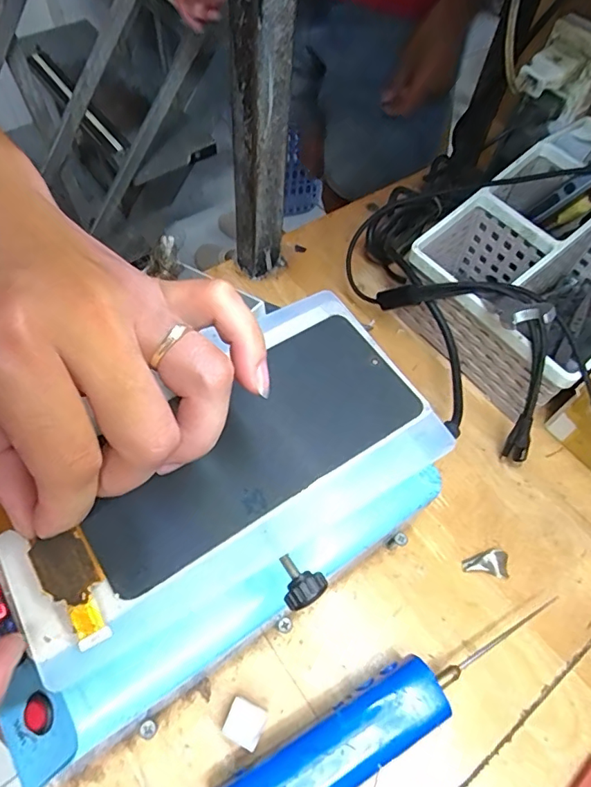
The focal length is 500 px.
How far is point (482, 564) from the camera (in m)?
0.326
